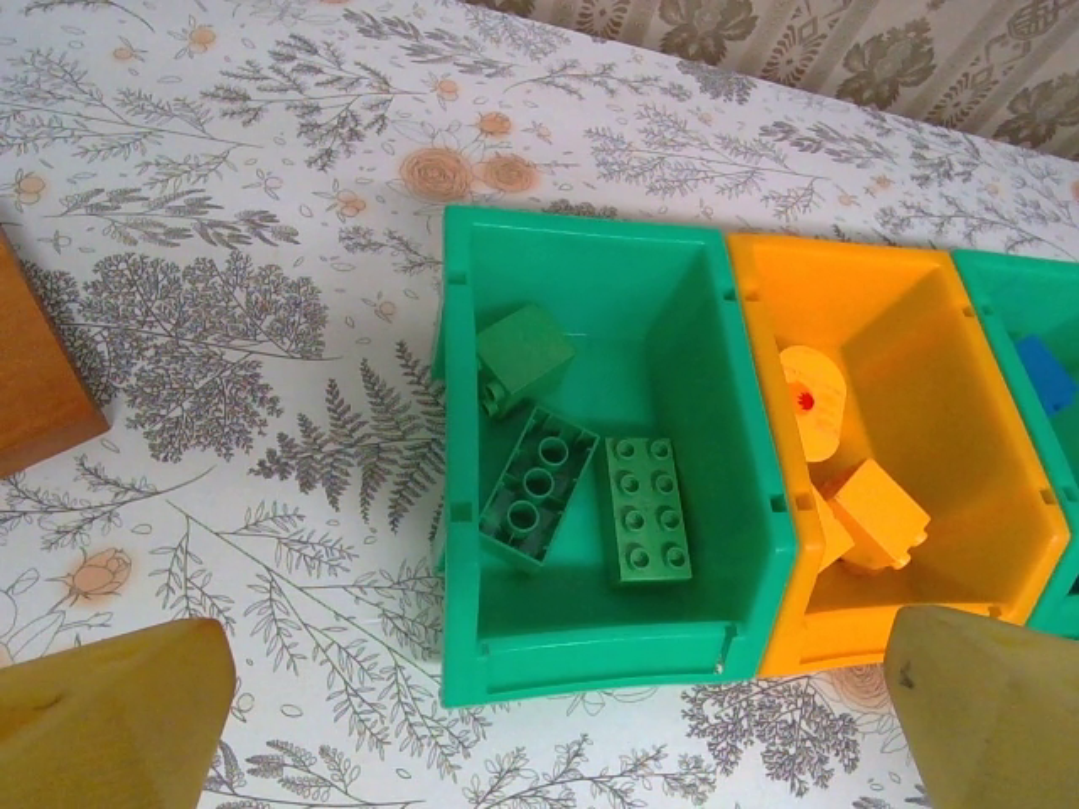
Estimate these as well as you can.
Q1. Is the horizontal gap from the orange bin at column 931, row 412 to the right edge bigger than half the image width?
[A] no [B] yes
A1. [A] no

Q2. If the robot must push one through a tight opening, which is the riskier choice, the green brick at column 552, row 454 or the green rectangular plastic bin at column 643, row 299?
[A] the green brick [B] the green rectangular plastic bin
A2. [B] the green rectangular plastic bin

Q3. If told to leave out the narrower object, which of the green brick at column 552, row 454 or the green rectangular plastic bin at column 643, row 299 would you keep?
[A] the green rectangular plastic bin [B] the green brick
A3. [A] the green rectangular plastic bin

